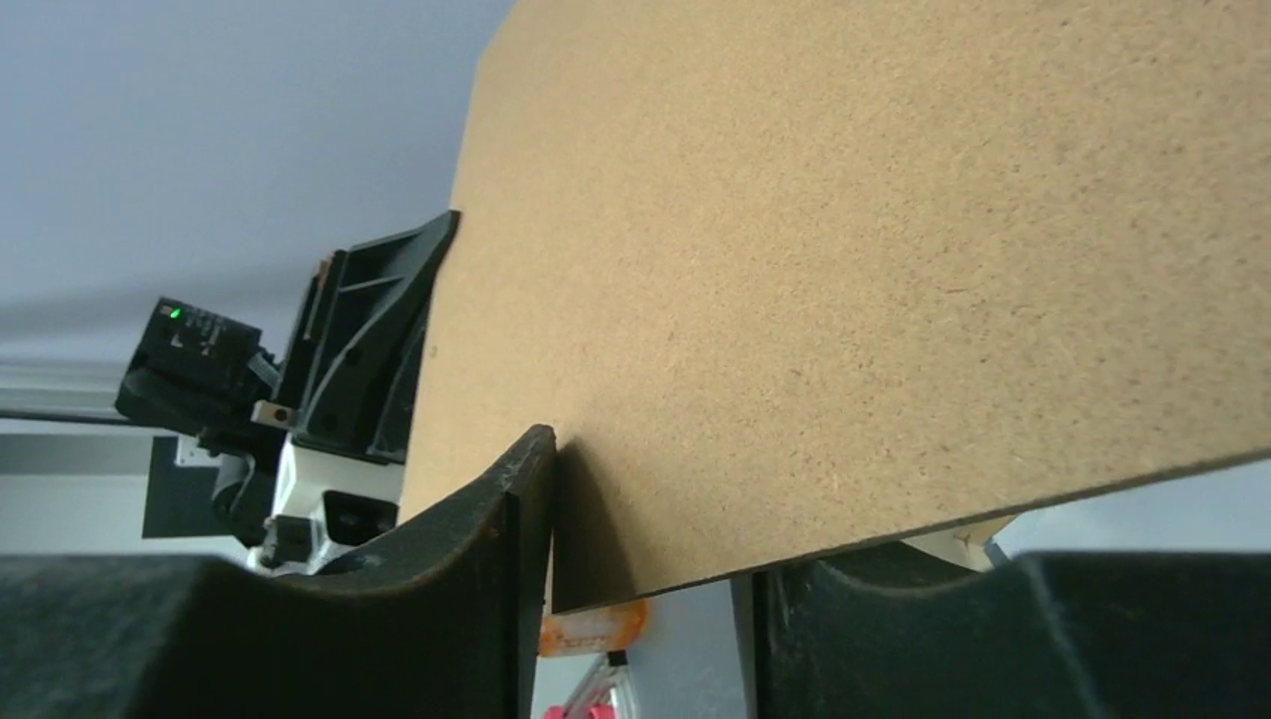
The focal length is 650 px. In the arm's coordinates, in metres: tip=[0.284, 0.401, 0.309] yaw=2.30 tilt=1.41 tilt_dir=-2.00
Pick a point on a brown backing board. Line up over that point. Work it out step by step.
Brown backing board: pixel (858, 268)
Where the gripper would land: (640, 436)
Gap right in the image ≈ 0.066 m
Gap up in the image ≈ 0.017 m
Image right, in the arm's axes = (cos(yaw), sin(yaw)) = (cos(2.30), sin(2.30)) = (-0.666, 0.746)
Image up, in the arm's axes = (-sin(yaw), cos(yaw)) = (-0.746, -0.666)
Move = gap right × image right + gap up × image up = 0.066 × (-0.666, 0.746) + 0.017 × (-0.746, -0.666) = (-0.057, 0.038) m
New position = tip + move = (0.284, 0.401) + (-0.057, 0.038) = (0.227, 0.439) m
Distance to move = √((-0.057)² + 0.038²) = 0.069 m
Lined up already (within 0.02 m)? 0.069 ≥ 0.02, so no
